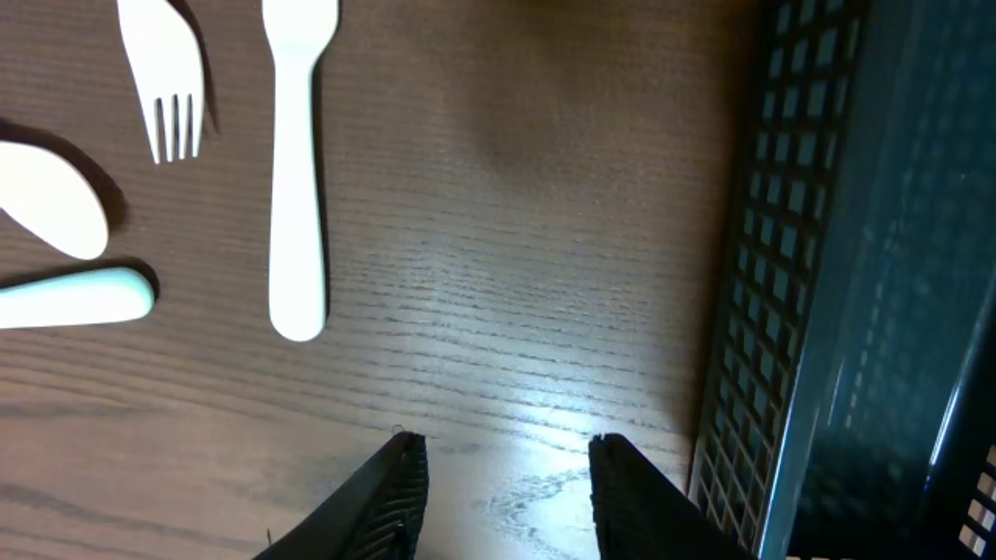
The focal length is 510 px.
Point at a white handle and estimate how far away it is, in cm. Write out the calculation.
Pixel: (101, 296)
Opposite edges: (72, 274), (78, 324)
Apparent size = sqrt((78 - 72)^2 + (324 - 274)^2) = 50 px
Real size: about 2.0 cm
Distance from the camera = focal length * real size / apparent size = 510 * 2.0 / 50 = 20.4 cm
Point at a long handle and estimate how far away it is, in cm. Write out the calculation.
Pixel: (296, 251)
Opposite edges: (297, 67), (297, 341)
Apparent size = 341 - 67 = 274 px
Real size: about 10.4 cm
Distance from the camera = focal length * real size / apparent size = 510 * 10.4 / 274 = 19.4 cm
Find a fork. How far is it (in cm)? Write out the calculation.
Pixel: (157, 33)
Opposite edges: (135, 83), (200, 67)
Apparent size = sqrt((200 - 135)^2 + (83 - 67)^2) = 67 px
Real size: about 2.4 cm
Distance from the camera = focal length * real size / apparent size = 510 * 2.4 / 67 = 18.3 cm
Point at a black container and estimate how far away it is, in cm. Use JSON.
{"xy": [845, 467], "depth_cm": 21.3}
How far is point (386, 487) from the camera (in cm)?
7.2
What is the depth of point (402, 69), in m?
0.178
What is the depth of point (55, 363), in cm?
21.8
